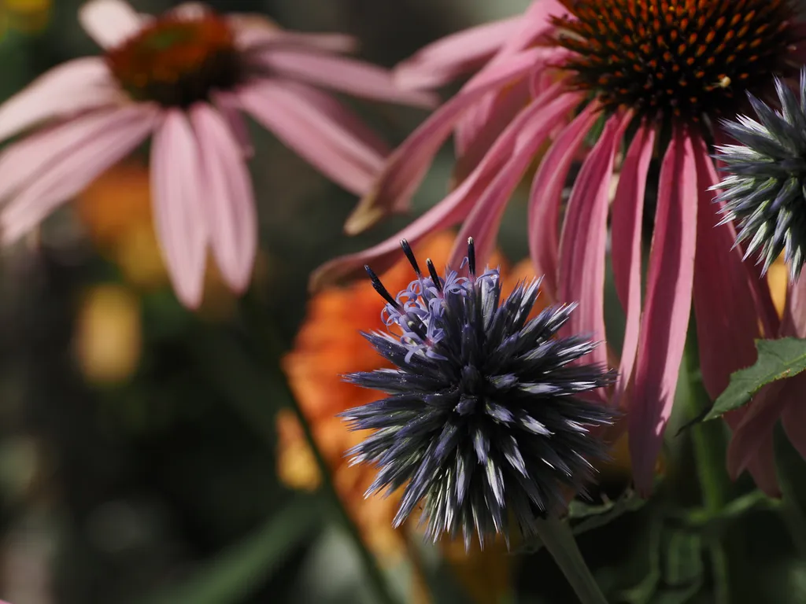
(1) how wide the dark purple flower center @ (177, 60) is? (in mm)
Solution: That'd be about 25mm.
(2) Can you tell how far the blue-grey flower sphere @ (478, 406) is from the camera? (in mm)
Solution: Somewhere near 178mm.
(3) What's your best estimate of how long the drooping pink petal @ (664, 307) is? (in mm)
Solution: It comes to about 50mm.
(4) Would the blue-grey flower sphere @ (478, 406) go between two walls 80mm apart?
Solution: yes
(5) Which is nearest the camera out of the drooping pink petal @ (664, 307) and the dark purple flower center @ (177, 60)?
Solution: I'd say the drooping pink petal.
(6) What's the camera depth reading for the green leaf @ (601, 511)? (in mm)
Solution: 185mm from the camera.
